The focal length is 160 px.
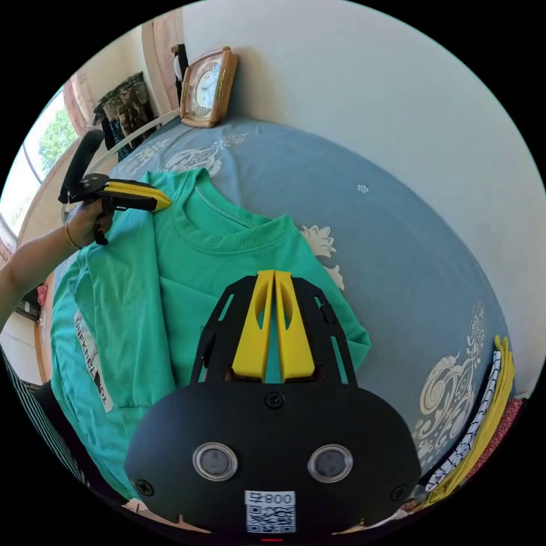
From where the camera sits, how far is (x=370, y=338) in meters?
0.154

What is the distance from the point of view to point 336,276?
0.597 ft

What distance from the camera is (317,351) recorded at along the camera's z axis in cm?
6.5

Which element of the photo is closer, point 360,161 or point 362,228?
point 362,228

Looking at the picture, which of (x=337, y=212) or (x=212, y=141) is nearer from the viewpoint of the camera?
(x=337, y=212)

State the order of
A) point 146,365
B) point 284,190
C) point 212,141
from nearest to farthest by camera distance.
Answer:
point 146,365
point 284,190
point 212,141

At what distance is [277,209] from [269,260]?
0.294 feet

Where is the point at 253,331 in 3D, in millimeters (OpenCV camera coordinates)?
(-11, 26, 74)

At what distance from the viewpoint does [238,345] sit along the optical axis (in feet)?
0.221

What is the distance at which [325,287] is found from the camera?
0.167 meters

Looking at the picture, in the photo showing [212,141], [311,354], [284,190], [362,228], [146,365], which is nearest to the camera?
[311,354]

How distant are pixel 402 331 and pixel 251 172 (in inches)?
13.63

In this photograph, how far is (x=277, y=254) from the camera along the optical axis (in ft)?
0.608

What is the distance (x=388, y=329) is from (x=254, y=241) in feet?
0.638

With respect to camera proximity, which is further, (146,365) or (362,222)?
(362,222)

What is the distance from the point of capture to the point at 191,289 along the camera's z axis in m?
0.171

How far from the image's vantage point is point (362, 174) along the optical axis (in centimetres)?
24.8

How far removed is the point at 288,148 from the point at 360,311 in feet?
1.163

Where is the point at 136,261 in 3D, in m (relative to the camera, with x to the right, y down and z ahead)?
(-0.207, -0.022, 0.183)

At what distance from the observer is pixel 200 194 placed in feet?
0.768

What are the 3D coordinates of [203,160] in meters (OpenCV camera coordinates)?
(-0.169, -0.273, 0.294)

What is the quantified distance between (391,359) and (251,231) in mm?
229

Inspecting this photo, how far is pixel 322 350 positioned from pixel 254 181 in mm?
277
